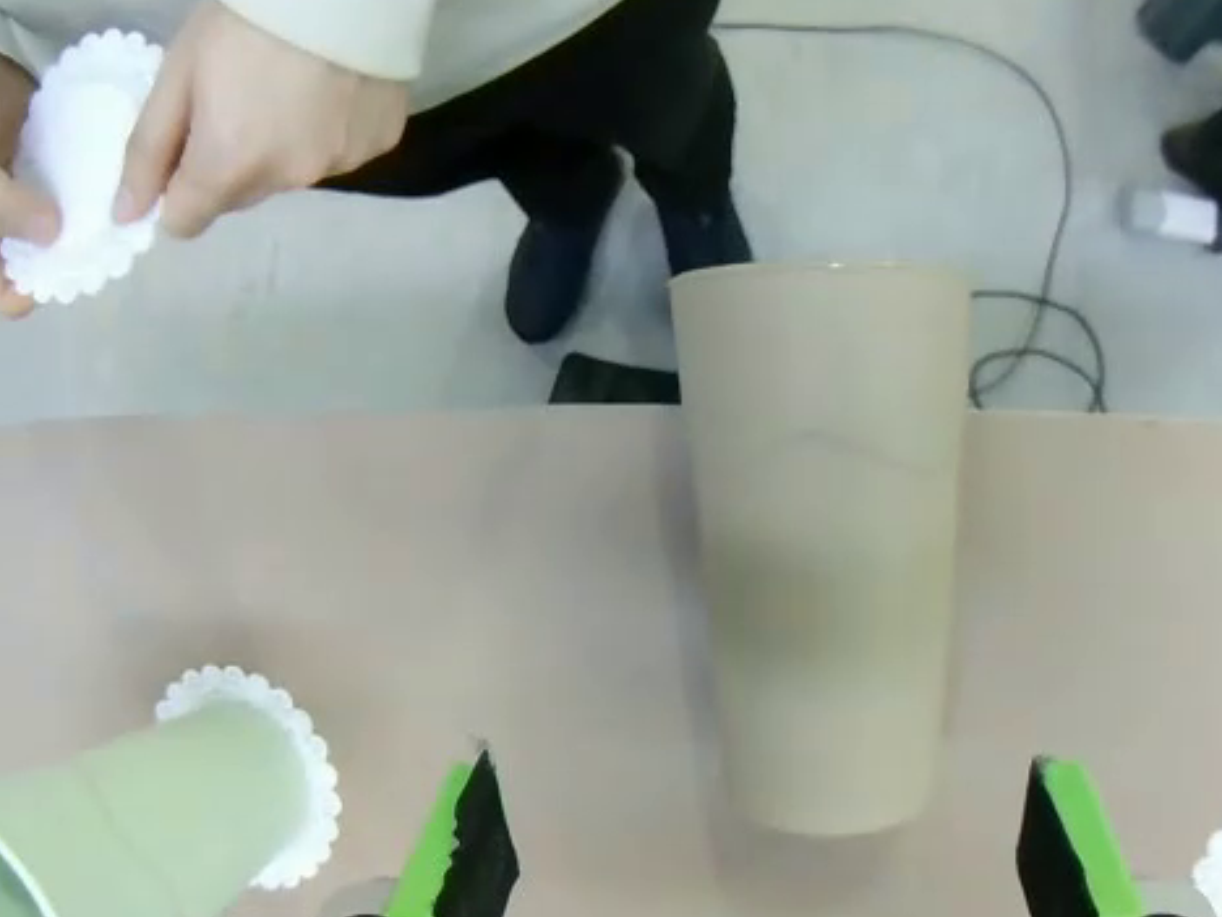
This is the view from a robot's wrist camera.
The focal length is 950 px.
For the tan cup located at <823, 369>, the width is 68 millimeters.
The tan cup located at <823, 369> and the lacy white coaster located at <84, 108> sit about 271 millimeters from each other.
